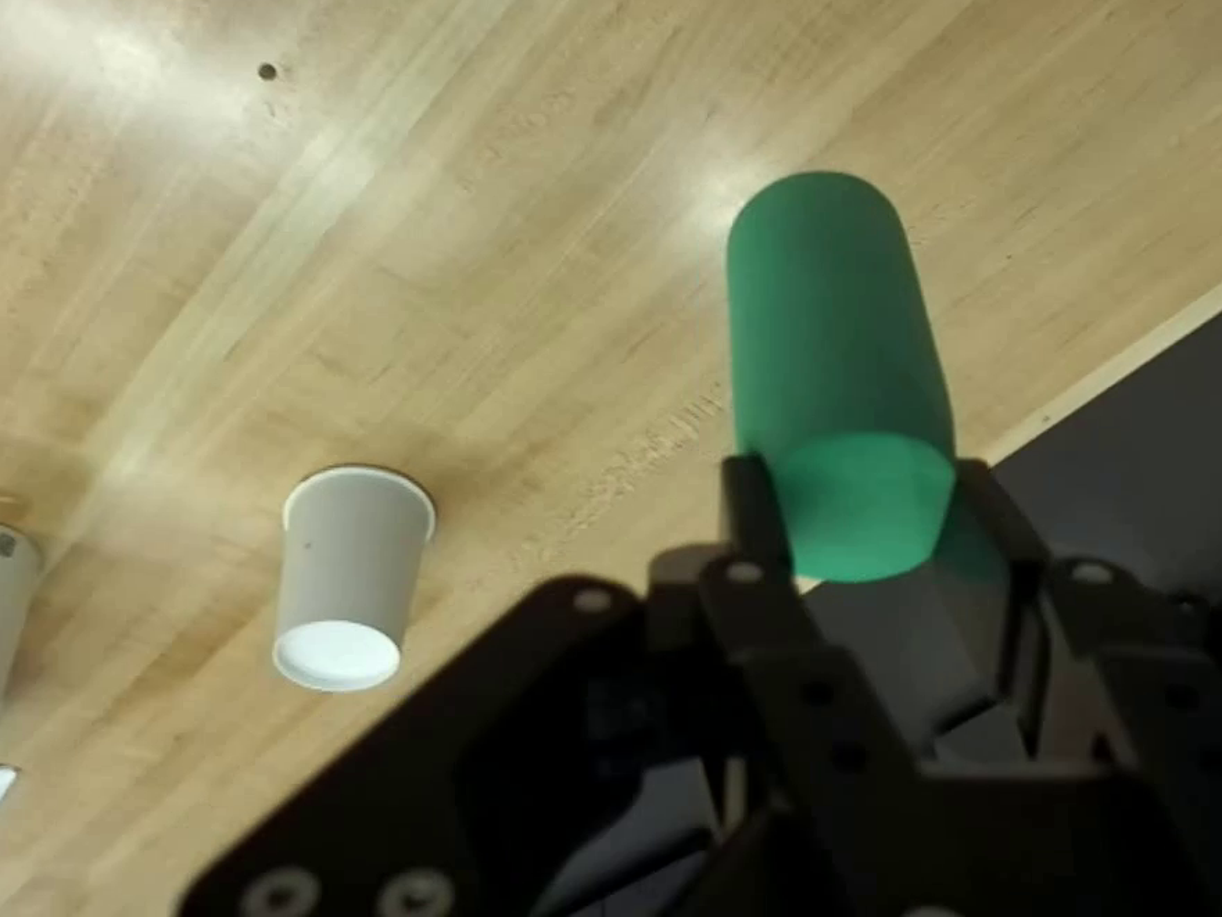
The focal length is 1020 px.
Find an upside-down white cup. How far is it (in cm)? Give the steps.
Location: (350, 579)
Edge pixels: (345, 691), (363, 467)
Size in pixels = √((363 − 345)² + (691 − 467)²) = 225 px
True size ≈ 11.2 cm
Depth = focal length × true size ÷ size in pixels = 1020 × 11.2 ÷ 225 = 50.8 cm
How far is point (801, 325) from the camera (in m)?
0.17
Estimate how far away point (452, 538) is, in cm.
56.7
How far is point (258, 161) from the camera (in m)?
0.41
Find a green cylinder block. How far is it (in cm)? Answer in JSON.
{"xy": [837, 321], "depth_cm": 17.3}
